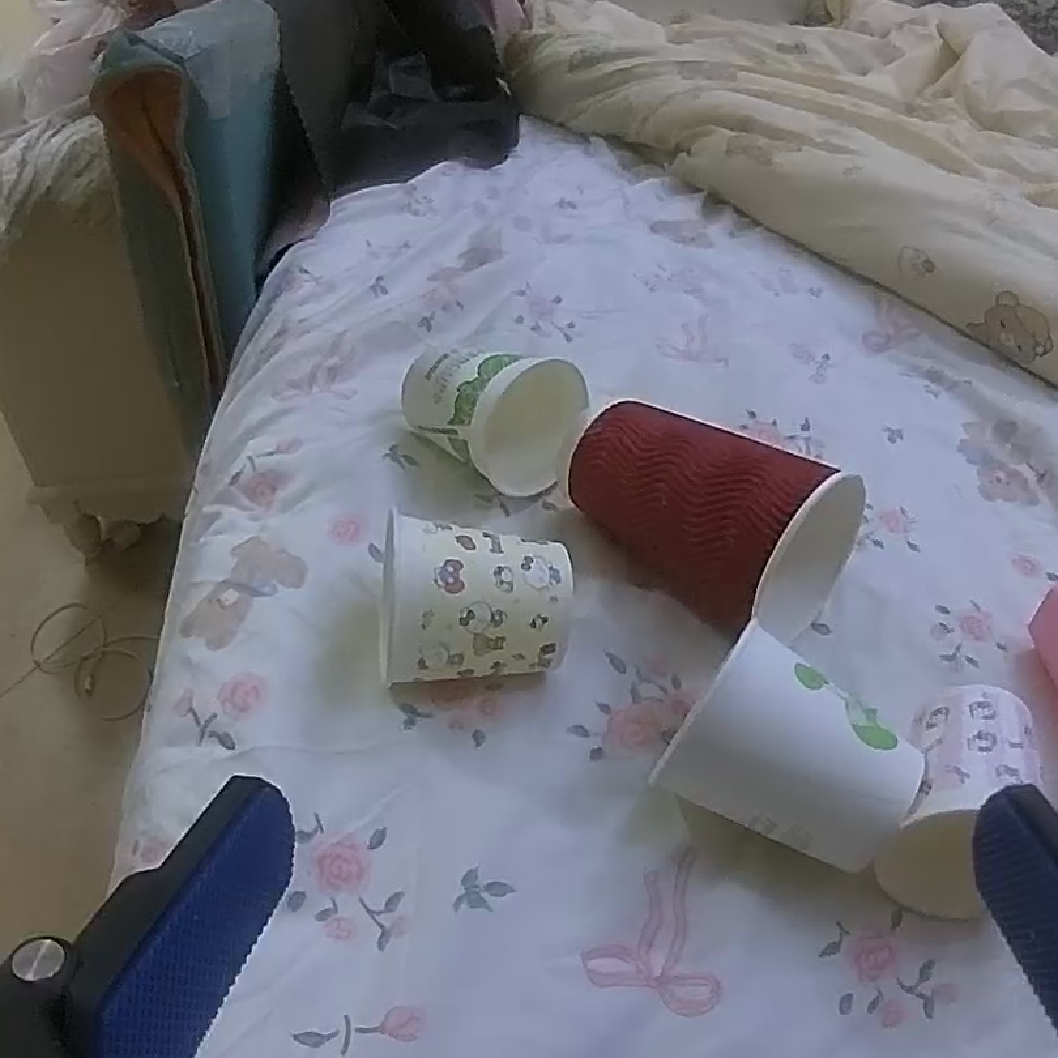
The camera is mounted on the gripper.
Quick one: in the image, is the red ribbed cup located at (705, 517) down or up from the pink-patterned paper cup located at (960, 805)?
up
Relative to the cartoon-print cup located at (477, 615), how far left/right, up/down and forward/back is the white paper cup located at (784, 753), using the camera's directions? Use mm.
105 right, 42 down, 37 back
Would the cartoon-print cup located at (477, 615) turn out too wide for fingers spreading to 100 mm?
no
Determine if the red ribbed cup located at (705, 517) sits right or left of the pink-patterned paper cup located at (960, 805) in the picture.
left
